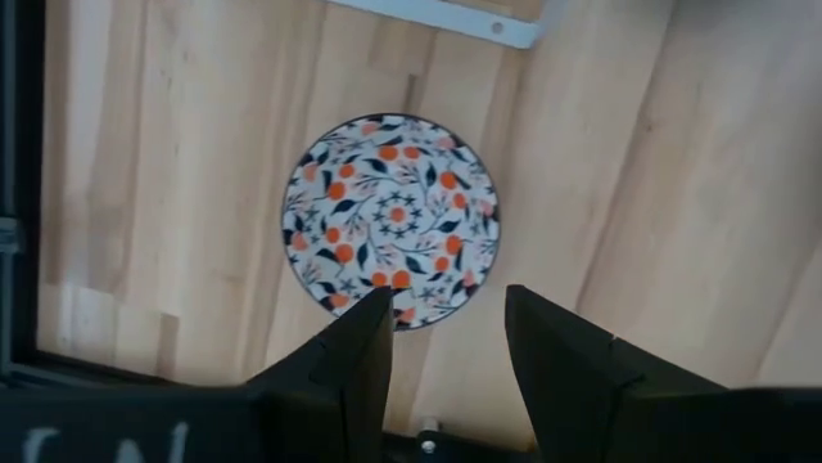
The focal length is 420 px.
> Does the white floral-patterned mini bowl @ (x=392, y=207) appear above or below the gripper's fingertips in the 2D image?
The white floral-patterned mini bowl @ (x=392, y=207) appears above the gripper's fingertips in the 2D image.
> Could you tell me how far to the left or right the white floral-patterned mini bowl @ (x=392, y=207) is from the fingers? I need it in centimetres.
From here, 2.5 cm left.
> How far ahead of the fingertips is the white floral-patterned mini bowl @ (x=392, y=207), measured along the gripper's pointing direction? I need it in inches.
Estimated 6.5 in.
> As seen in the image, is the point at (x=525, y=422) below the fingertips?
Yes.
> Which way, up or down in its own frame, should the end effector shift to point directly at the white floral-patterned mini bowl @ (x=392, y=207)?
Shift down.
